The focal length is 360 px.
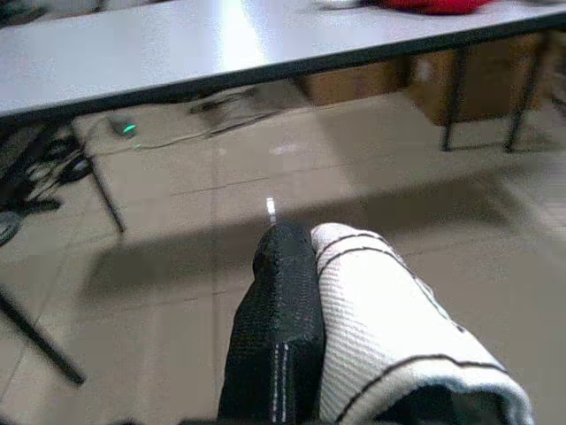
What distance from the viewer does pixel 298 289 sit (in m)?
0.065

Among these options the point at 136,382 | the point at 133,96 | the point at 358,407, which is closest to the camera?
the point at 358,407

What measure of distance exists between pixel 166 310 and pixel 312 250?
1.019 meters

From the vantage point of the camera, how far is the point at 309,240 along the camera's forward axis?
0.269 feet

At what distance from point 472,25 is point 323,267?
1.691 feet

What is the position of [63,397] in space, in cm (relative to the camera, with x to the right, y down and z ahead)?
(-53.5, 44.0, 86.5)

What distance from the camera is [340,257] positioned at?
0.237ft

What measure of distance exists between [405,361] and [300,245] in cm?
3.1

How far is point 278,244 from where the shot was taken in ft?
0.250

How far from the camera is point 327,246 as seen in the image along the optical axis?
78 millimetres

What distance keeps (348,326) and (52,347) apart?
97.0cm

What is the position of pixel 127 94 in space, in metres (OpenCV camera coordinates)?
(-0.185, -0.141, 0.419)

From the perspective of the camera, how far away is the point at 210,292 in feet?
3.388

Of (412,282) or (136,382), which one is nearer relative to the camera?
(412,282)

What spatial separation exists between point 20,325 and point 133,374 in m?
0.278

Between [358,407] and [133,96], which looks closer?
[358,407]

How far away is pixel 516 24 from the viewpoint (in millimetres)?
453

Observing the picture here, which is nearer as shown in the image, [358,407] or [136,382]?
[358,407]

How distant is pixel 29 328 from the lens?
0.760 meters

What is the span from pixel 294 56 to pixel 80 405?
0.907 metres

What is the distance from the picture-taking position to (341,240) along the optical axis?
0.077 meters

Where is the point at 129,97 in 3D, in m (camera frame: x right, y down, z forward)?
(-0.185, -0.139, 0.425)

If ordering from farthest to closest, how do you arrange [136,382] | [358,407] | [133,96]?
[136,382], [133,96], [358,407]
